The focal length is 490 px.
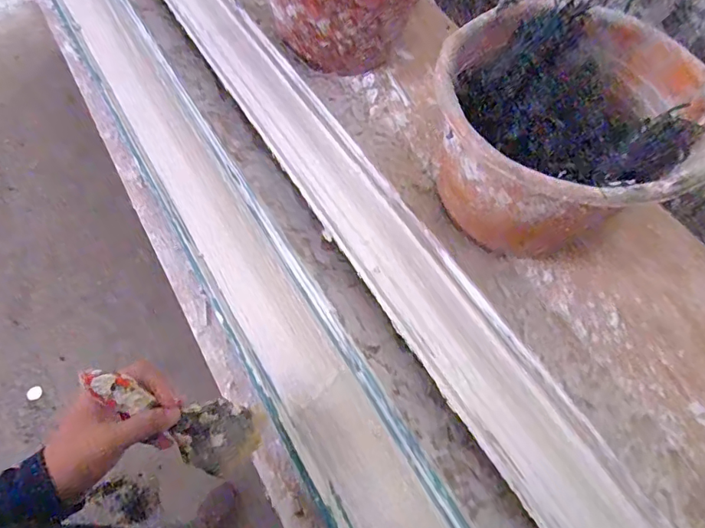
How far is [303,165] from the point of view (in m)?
0.617

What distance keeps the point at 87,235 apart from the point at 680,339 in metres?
1.552

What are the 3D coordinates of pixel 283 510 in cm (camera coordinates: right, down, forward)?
(-7.0, 24.3, 49.2)

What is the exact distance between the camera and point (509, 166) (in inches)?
17.38

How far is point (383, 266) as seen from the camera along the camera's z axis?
538 millimetres

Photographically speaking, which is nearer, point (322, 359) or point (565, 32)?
point (322, 359)

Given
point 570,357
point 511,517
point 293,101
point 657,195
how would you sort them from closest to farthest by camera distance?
point 657,195, point 511,517, point 570,357, point 293,101

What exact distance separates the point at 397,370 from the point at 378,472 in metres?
0.121

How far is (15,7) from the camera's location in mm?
2093

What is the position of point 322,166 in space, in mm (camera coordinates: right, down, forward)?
(-39, -123, 607)

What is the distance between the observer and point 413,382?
0.546 metres

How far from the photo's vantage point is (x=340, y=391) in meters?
0.476

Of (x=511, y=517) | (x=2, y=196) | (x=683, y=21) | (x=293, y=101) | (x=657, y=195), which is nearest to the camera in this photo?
(x=657, y=195)

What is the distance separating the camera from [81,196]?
1.581m

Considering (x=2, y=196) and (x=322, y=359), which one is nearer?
(x=322, y=359)

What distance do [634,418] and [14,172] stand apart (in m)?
1.894

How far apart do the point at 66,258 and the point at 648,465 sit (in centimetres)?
155.5

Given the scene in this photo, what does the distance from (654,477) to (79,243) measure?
1562 millimetres

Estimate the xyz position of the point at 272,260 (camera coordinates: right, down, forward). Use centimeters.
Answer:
(-9.2, -0.4, 54.6)

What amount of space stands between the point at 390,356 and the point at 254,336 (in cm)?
15.4

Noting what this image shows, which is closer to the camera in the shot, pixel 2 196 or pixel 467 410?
pixel 467 410

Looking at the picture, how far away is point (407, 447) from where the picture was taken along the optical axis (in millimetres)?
470

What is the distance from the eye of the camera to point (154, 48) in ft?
2.181
